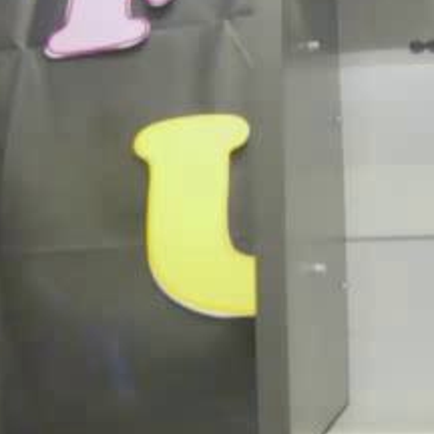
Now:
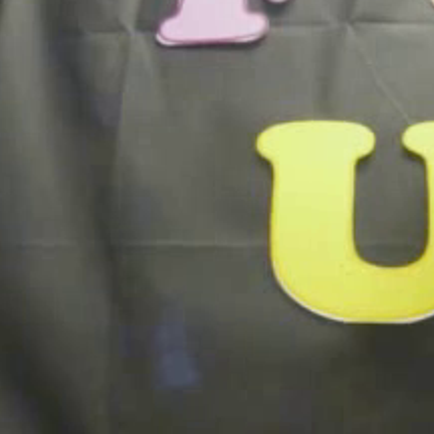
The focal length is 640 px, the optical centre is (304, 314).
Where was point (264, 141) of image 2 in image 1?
[141, 141]
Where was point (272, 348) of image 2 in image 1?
[151, 346]
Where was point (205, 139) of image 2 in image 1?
[89, 145]
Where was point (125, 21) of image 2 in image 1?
[18, 38]
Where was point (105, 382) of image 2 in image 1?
[0, 391]
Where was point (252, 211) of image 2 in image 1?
[130, 212]
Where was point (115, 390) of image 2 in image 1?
[9, 398]
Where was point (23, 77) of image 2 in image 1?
out of view
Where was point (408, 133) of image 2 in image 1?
hidden
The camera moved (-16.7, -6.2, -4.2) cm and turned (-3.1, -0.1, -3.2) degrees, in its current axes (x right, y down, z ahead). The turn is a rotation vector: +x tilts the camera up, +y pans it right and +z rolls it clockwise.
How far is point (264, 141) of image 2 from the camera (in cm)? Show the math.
Same point in image 1: (141, 141)
Lens distortion: too large to triangulate
Depth by eye ≈ 94.9 cm
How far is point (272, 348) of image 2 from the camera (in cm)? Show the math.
Same point in image 1: (151, 346)
Lens distortion: too large to triangulate
Depth by eye ≈ 92.9 cm
